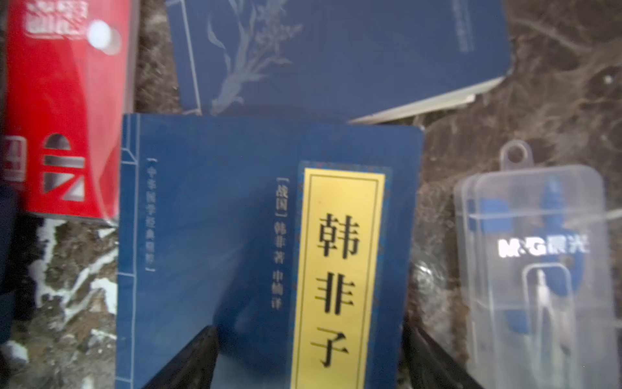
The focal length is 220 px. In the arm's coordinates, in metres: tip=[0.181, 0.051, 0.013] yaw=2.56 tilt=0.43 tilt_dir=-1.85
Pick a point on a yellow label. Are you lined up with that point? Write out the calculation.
Yellow label: pixel (342, 196)
Where the gripper would land: (310, 319)
Gap right in the picture ≈ 0.013 m
Gap up in the picture ≈ 0.051 m
Picture right, in the arm's axes = (cos(yaw), sin(yaw)) = (cos(2.56), sin(2.56)) = (-0.836, 0.549)
Picture up, in the arm's axes = (-sin(yaw), cos(yaw)) = (-0.549, -0.836)
Move = gap right · picture right + gap up · picture up = 0.013 · (-0.836, 0.549) + 0.051 · (-0.549, -0.836) = (-0.039, -0.035) m
New position = tip + move = (0.181, 0.051) + (-0.039, -0.035) = (0.142, 0.016) m
Length of the move = √((-0.039)² + (-0.035)²) = 0.052 m
Lined up (within 0.02 m)? 0.052 ≥ 0.02, so no
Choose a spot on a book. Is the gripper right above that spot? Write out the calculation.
Book: pixel (260, 254)
Where the gripper would land: (310, 319)
Gap right in the picture ≈ -0.018 m
Gap up in the picture ≈ 0.029 m
Picture right, in the arm's axes = (cos(yaw), sin(yaw)) = (cos(2.56), sin(2.56)) = (-0.836, 0.549)
Picture up, in the arm's axes = (-sin(yaw), cos(yaw)) = (-0.549, -0.836)
Move = gap right · picture right + gap up · picture up = -0.018 · (-0.836, 0.549) + 0.029 · (-0.549, -0.836) = (-0.001, -0.034) m
New position = tip + move = (0.181, 0.051) + (-0.001, -0.034) = (0.180, 0.017) m
Length of the move = √((-0.001)² + (-0.034)²) = 0.034 m
Lined up (within 0.02 m)? 0.034 ≥ 0.02, so no
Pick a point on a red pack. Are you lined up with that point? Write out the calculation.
Red pack: pixel (70, 39)
Where the gripper would land: (310, 319)
Gap right in the picture ≈ -0.125 m
Gap up in the picture ≈ 0.123 m
Picture right, in the arm's axes = (cos(yaw), sin(yaw)) = (cos(2.56), sin(2.56)) = (-0.836, 0.549)
Picture up, in the arm's axes = (-sin(yaw), cos(yaw)) = (-0.549, -0.836)
Move = gap right · picture right + gap up · picture up = -0.125 · (-0.836, 0.549) + 0.123 · (-0.549, -0.836) = (0.037, -0.171) m
New position = tip + move = (0.181, 0.051) + (0.037, -0.171) = (0.218, -0.120) m
Length of the move = √(0.037² + (-0.171)²) = 0.175 m
Lined up (within 0.02 m)? 0.175 ≥ 0.02, so no
